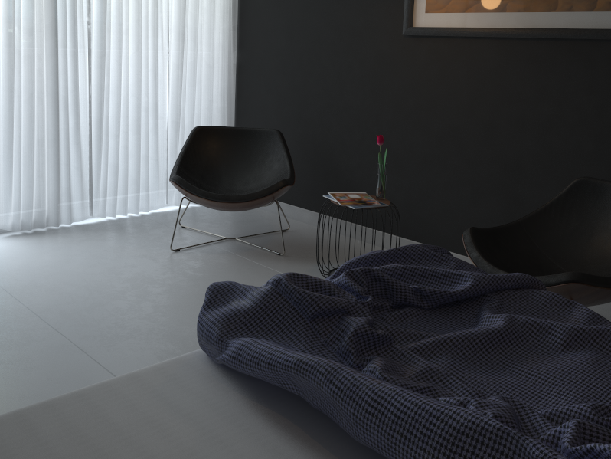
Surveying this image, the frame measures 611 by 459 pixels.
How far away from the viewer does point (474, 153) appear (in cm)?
379

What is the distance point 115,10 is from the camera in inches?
172

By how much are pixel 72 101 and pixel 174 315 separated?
1.91 metres

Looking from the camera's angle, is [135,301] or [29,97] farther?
[29,97]

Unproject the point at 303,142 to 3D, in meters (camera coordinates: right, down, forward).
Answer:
(-0.01, -0.61, 4.75)

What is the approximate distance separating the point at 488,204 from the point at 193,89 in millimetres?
2330

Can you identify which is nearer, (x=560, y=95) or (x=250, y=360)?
(x=250, y=360)

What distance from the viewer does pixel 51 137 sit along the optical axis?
427 centimetres

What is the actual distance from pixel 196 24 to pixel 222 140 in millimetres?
940

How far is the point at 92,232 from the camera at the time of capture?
4.38 meters

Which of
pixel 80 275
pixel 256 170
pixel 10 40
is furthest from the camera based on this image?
pixel 256 170

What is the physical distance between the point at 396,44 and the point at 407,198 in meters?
0.94

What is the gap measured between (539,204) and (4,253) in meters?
2.99

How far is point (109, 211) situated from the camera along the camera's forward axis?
4703mm

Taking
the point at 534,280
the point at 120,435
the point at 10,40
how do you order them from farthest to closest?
1. the point at 10,40
2. the point at 534,280
3. the point at 120,435

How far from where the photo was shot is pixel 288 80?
4768 mm

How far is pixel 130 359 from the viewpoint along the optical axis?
2.73 metres

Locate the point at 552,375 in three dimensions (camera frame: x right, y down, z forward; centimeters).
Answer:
(57, 33, 163)

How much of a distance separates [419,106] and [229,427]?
2868mm

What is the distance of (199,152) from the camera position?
4.45m

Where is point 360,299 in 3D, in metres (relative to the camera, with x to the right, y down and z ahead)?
(0.15, 0.19, 1.85)

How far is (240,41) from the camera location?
5.08 metres
